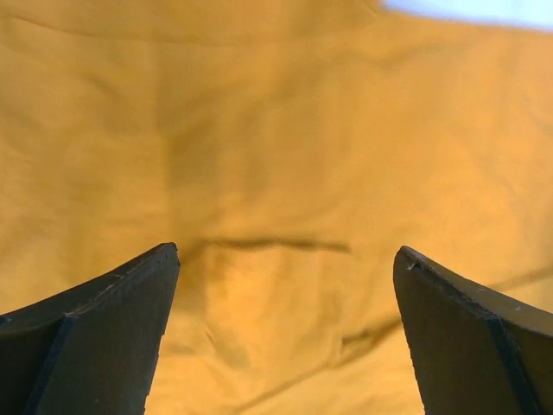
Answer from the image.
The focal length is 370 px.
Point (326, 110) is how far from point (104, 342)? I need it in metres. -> 0.16 m
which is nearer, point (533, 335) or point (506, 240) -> point (533, 335)
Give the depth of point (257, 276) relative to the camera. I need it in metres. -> 0.23 m
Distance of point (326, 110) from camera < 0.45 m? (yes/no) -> yes
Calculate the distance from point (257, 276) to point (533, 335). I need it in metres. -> 0.17 m
